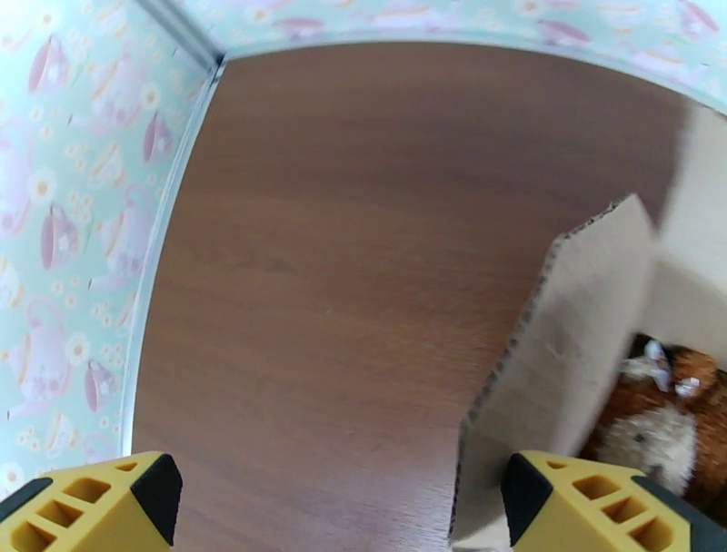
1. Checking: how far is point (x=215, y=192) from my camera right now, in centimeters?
37.8 centimeters.
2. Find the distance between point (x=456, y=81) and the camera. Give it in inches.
12.7 inches.
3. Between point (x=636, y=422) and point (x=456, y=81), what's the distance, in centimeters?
33.1 centimeters.
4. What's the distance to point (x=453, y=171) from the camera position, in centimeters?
30.8 centimeters.
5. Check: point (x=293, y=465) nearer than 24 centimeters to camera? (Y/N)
N.
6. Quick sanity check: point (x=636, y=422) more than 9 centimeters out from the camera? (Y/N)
Y.
